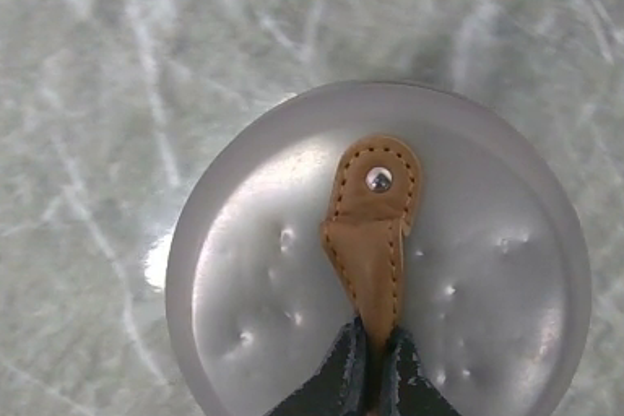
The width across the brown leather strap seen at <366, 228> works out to 2 centimetres.
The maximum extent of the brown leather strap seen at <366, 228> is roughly 4 centimetres.
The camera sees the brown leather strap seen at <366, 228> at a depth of 14 centimetres.
